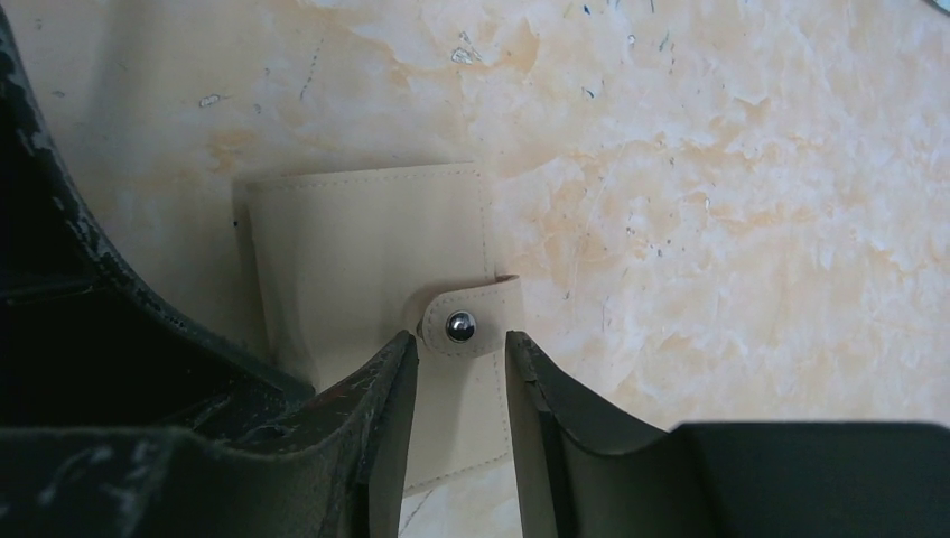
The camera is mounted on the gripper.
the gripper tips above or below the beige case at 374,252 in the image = below
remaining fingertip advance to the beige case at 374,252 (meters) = 0.017
